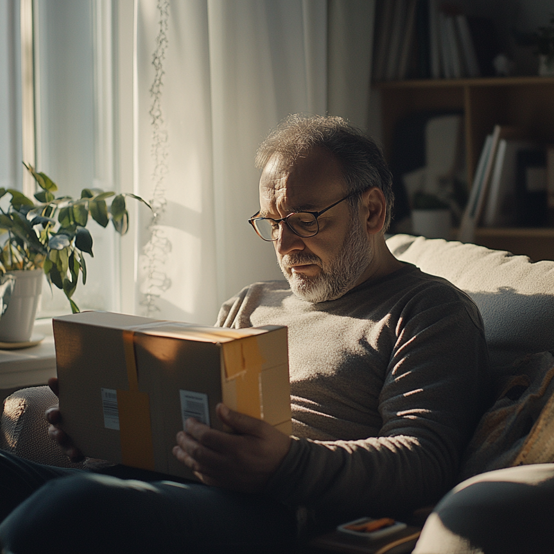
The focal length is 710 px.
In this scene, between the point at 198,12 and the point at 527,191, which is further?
the point at 527,191

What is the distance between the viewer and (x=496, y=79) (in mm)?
2435

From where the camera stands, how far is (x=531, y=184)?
2460 millimetres

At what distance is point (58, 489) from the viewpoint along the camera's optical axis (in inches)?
36.4

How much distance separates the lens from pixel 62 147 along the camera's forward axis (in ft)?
6.96

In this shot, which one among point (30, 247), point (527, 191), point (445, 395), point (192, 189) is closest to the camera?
point (445, 395)

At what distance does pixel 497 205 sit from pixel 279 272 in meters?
0.83

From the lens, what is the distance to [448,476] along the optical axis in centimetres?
116

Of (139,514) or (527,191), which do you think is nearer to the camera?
(139,514)

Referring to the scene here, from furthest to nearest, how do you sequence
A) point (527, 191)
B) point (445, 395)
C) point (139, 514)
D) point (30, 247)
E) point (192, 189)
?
point (527, 191) > point (192, 189) > point (30, 247) > point (445, 395) > point (139, 514)

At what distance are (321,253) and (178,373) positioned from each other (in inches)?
17.6

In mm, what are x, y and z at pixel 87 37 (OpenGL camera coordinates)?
(-563, 712, -2108)

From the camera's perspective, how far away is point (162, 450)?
1112 mm

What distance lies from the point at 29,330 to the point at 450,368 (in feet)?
3.72

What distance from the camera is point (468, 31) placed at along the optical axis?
2501 millimetres

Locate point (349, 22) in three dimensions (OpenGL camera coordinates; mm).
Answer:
(247, 870, -2421)

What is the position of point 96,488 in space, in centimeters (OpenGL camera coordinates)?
(-24, -28, -94)

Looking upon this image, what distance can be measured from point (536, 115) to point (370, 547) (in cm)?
211

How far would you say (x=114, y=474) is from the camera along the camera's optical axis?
1.29 m

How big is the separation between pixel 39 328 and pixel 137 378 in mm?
1101

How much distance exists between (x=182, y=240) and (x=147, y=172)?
0.22 metres

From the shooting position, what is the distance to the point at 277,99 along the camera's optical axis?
219cm

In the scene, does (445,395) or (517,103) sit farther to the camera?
(517,103)
